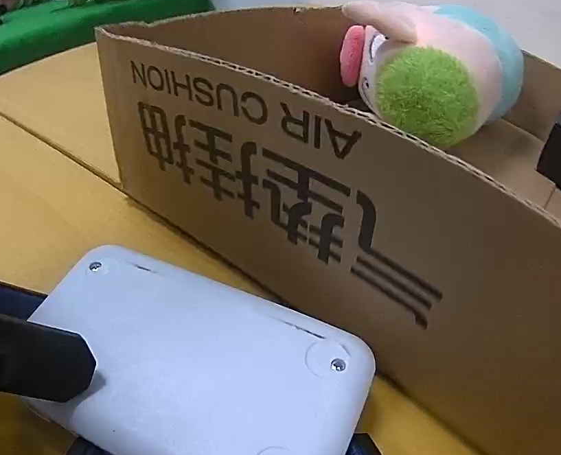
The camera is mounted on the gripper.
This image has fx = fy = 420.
If you measured straight from the spot at <89, 65> to the spot at <127, 169> with a ruler, what would you get?

33.4 cm

How far apart, point to point, are the spot at <401, 311> and the spot at <254, 311>?

4.3 cm

Report the point-to-point distance between the spot at <399, 280> and the spot at <279, 180>.

4.4 cm

How far does the camera sit from the spot at <401, 311>?

11.4 cm

